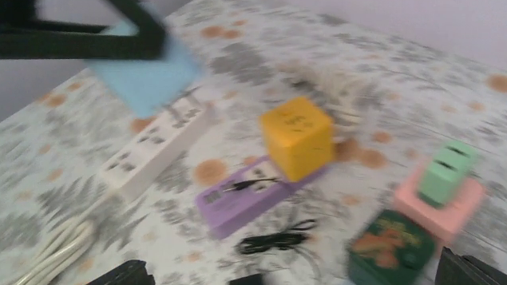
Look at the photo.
**With an aperture of 3 cm, is the gripper wide enough for the white power strip at (136, 165)? (Y/N)**
N

**Give the horizontal direction the white power strip at (136, 165) has to move in to be centred in the image.**
right

